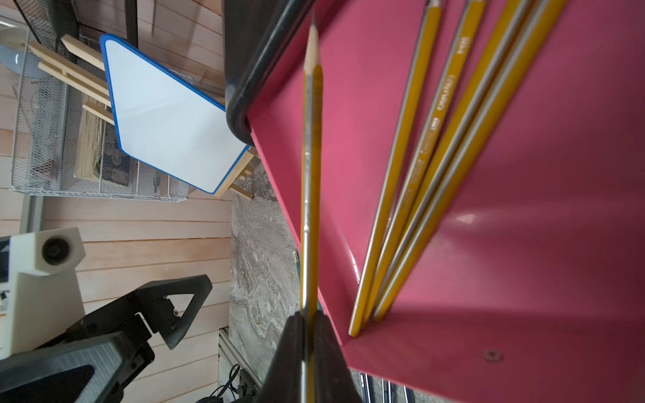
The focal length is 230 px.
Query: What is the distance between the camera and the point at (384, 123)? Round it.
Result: 12 cm.
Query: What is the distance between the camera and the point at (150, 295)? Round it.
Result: 22 cm.
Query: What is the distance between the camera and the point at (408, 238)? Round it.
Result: 12 cm.
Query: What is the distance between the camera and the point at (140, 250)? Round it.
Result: 61 cm.
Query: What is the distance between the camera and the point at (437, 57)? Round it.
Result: 10 cm.
